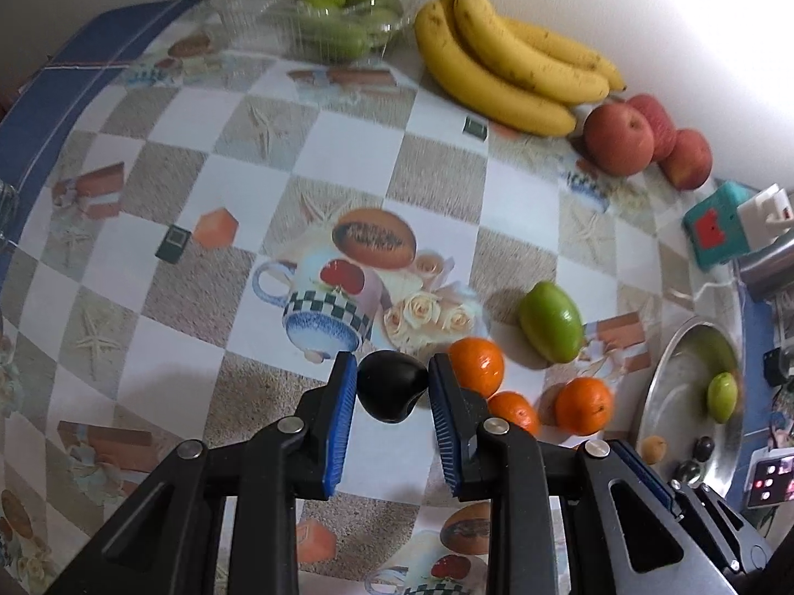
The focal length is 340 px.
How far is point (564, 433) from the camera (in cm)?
18.9
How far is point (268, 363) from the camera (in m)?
0.177
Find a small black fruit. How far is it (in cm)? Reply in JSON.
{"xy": [391, 391], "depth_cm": 11.7}
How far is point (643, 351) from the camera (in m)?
0.217
